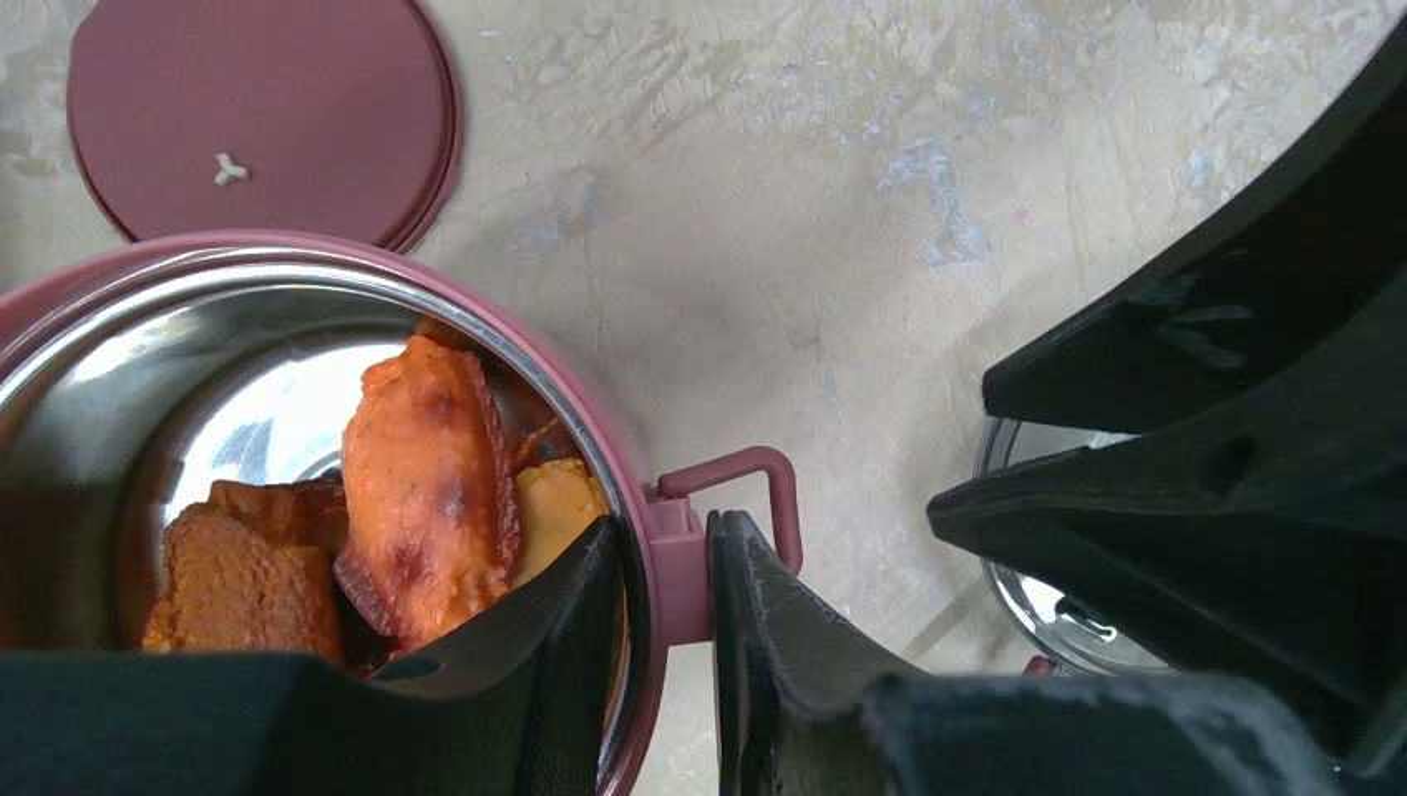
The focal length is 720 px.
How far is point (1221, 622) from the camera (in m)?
0.12
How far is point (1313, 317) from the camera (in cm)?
12.2
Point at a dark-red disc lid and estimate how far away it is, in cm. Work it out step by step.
Location: (266, 108)
Opposite edges: (70, 125), (462, 125)
Apparent span = 462 - 70 = 392 px
Actual span ~ 14.2 cm
Distance = focal length * actual span / apparent span = 720 * 14.2 / 392 = 26.1 cm
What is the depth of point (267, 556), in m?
0.15
